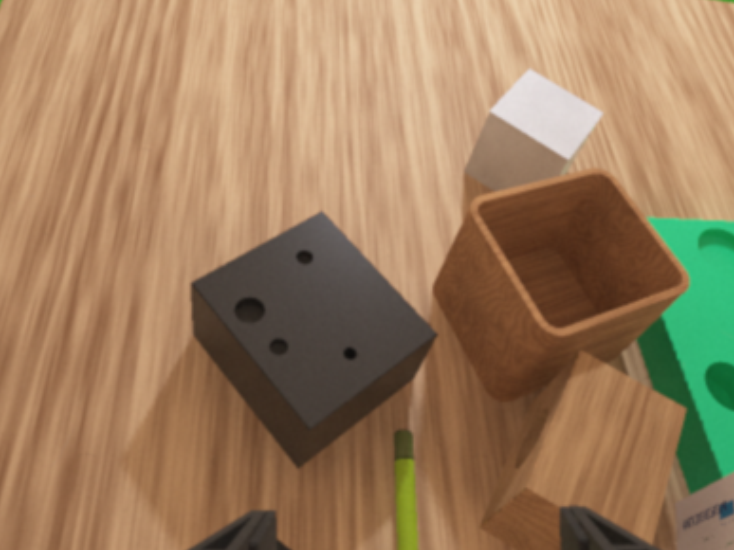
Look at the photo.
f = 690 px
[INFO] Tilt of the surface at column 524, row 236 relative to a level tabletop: 90 degrees
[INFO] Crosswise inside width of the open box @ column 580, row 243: 6 centimetres
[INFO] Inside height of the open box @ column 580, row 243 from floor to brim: 6 centimetres
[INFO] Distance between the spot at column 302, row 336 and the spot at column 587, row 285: 15 centimetres
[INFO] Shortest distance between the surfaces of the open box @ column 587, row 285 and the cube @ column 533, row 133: 2 centimetres
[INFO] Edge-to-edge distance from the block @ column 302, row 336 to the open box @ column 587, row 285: 3 centimetres
